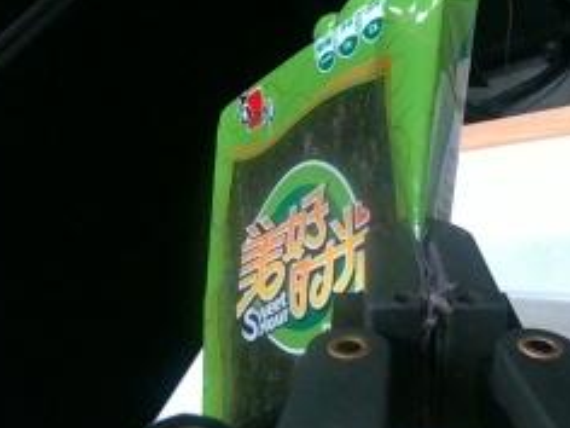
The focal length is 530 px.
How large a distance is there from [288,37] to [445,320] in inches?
56.17

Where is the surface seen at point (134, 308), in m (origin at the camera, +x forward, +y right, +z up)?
(1.158, -0.314, -0.201)

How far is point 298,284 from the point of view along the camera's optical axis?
145 mm

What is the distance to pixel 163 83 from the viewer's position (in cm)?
123.3

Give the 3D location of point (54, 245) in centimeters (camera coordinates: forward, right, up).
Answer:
(109.1, -44.2, -6.3)

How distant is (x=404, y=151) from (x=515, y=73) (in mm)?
1633

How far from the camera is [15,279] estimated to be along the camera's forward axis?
3.448 feet

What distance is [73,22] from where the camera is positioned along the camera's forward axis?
45.35 inches

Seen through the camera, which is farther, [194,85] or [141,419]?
[194,85]

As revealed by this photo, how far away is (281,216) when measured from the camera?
0.165 metres

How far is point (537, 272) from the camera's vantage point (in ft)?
1.089

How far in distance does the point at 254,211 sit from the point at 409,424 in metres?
0.108

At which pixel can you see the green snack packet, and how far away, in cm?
[334,194], 13.8 cm

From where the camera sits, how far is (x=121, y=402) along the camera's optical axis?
113.2 centimetres

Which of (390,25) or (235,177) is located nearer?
(390,25)

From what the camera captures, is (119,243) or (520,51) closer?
(119,243)

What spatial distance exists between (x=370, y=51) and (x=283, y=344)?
80mm

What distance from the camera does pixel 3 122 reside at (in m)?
1.070
